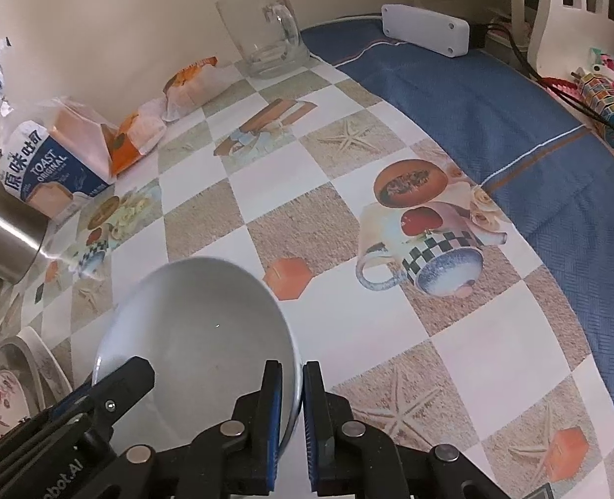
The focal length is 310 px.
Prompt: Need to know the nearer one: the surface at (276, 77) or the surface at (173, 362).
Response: surface at (173, 362)

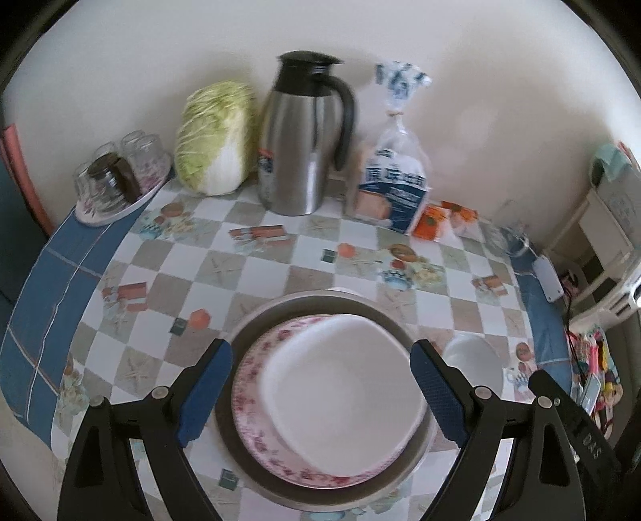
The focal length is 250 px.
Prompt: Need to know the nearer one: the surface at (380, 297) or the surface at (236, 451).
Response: surface at (236, 451)

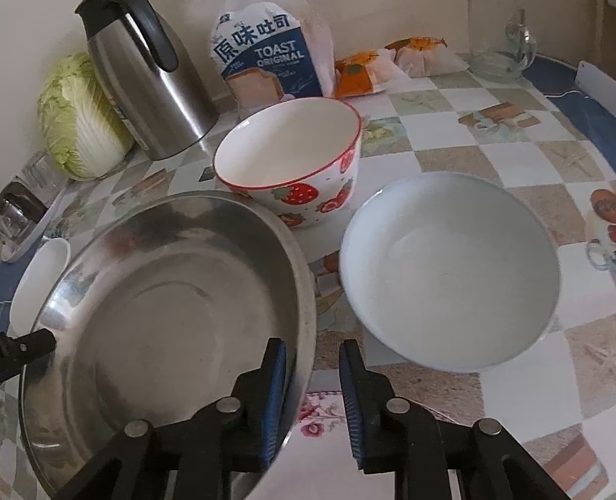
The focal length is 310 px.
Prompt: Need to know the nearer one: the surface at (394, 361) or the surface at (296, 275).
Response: surface at (296, 275)

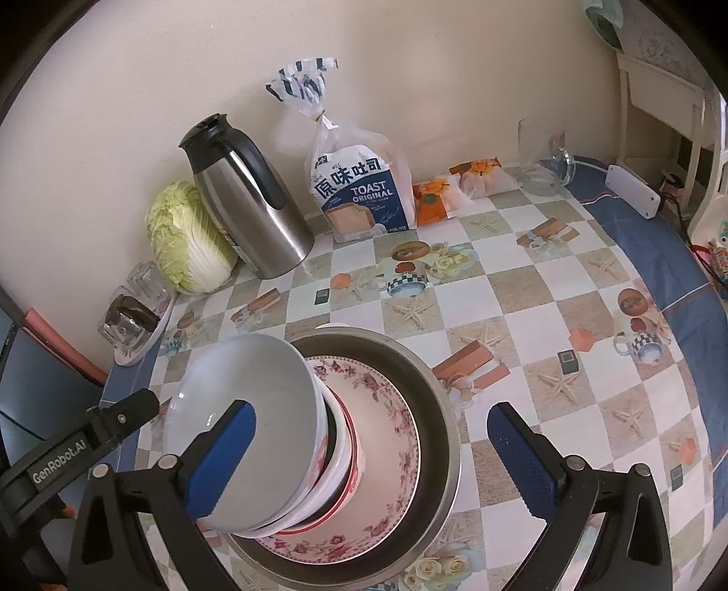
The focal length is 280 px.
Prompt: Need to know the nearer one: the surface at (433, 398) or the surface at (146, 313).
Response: surface at (433, 398)

